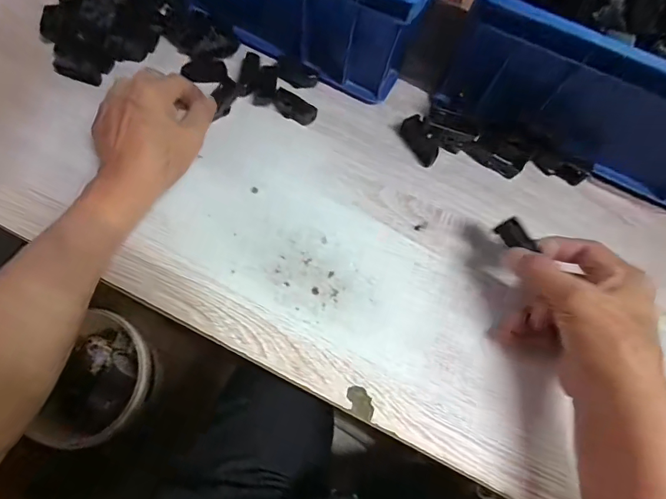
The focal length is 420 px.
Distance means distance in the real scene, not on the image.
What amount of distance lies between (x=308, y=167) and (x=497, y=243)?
0.18 metres

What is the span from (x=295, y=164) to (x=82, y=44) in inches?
10.20

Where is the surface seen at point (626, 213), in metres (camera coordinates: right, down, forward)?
(0.278, -0.034, 0.427)

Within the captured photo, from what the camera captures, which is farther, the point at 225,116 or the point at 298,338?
the point at 225,116

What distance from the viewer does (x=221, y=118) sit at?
0.41m

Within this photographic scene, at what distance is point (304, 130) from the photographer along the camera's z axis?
1.378 feet

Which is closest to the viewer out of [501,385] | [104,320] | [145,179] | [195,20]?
[145,179]

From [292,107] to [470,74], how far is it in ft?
0.55

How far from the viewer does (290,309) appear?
358 millimetres

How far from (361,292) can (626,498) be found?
214mm

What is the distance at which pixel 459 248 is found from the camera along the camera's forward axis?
395 mm

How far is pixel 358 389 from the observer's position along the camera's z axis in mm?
342

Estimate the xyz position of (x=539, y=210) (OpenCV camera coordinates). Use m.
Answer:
(0.192, -0.036, 0.412)

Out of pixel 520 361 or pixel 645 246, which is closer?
pixel 520 361

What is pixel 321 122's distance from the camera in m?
0.43

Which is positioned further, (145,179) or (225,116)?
(225,116)

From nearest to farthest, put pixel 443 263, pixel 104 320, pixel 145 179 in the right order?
pixel 145 179
pixel 443 263
pixel 104 320

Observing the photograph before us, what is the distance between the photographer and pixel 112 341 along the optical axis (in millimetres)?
958

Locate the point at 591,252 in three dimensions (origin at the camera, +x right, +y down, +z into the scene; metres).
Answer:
(0.200, 0.002, 0.347)

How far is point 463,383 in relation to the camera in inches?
13.85

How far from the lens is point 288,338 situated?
0.35m

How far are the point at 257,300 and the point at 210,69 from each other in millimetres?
253
